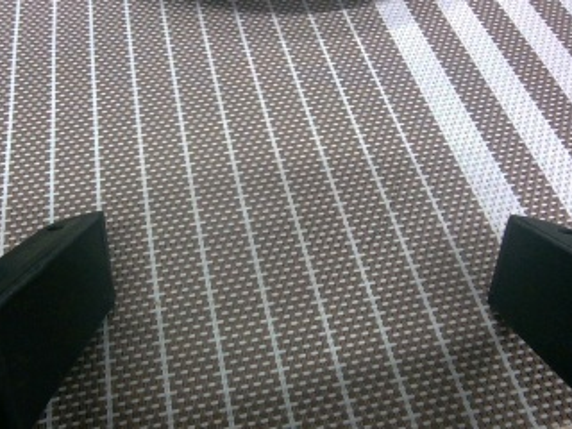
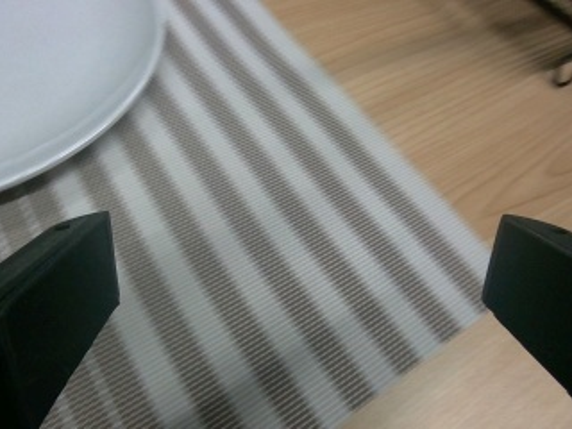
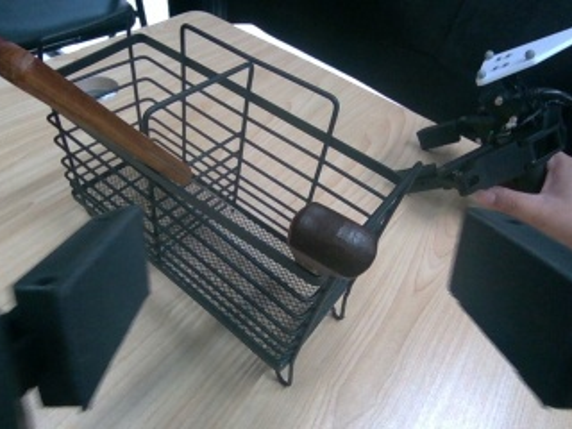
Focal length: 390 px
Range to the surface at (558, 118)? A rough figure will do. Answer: Roughly 318 mm
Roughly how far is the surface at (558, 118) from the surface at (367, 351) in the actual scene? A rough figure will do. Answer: Roughly 239 mm
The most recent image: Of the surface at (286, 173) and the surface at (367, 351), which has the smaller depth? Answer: The surface at (367, 351)
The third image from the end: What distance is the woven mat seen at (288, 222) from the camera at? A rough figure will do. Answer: Roughly 104 mm
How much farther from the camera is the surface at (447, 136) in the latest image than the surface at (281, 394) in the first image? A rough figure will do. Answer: 335 mm
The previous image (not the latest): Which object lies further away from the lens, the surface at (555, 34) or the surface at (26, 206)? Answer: The surface at (555, 34)
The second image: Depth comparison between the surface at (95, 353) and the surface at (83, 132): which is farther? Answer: The surface at (83, 132)
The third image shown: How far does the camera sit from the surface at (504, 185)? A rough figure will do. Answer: Roughly 353 mm
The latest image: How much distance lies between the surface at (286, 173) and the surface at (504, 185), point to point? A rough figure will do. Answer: Roughly 195 mm
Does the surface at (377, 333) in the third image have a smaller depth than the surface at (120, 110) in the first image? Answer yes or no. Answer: No
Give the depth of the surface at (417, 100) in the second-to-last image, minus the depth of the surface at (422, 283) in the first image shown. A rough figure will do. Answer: 120 mm
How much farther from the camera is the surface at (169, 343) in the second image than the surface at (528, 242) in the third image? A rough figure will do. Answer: 60 mm
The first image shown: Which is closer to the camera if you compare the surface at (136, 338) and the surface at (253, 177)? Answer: The surface at (136, 338)
